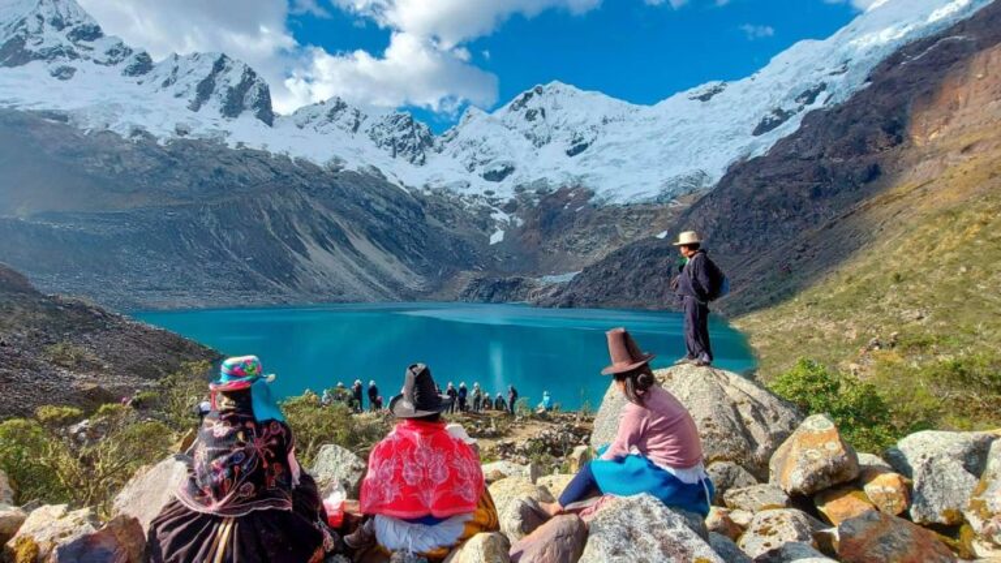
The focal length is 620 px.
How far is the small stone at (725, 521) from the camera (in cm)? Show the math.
Edge pixels: (708, 516), (745, 529)
Real size ≈ 33.1 cm
Size in the image = √((745 − 708)² + (529 − 516)²) = 39 px
Depth = focal length × real size ÷ size in the image = 620 × 33.1 ÷ 39 = 526.2 cm
